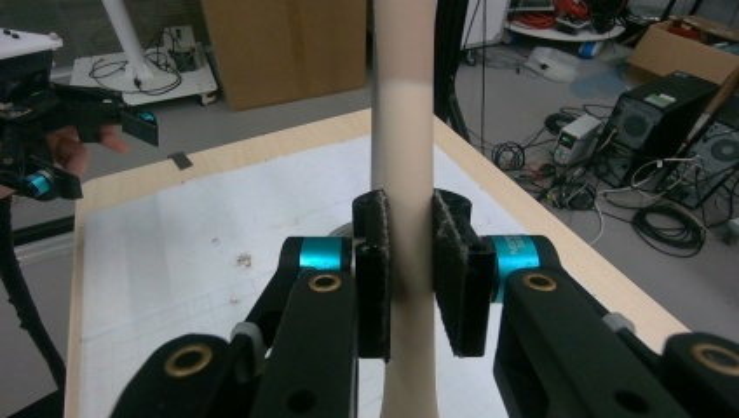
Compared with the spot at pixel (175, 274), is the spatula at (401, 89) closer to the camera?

yes

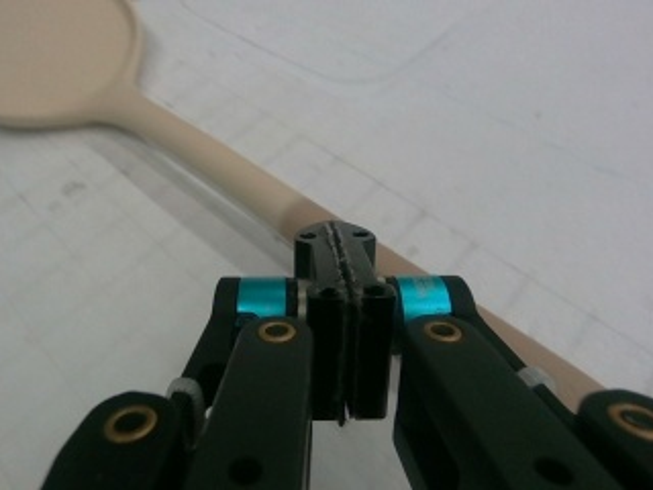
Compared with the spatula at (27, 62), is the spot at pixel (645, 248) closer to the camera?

yes

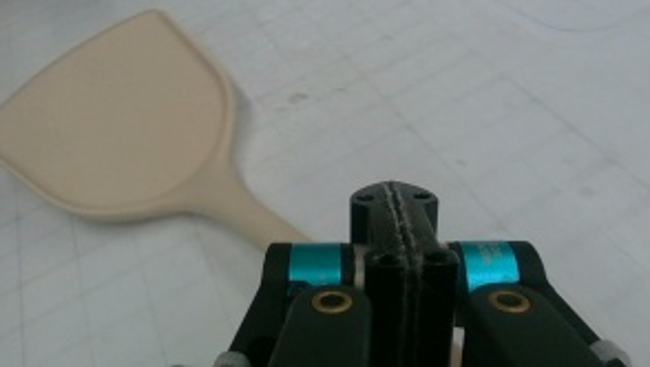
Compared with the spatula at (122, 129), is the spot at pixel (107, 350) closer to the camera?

yes

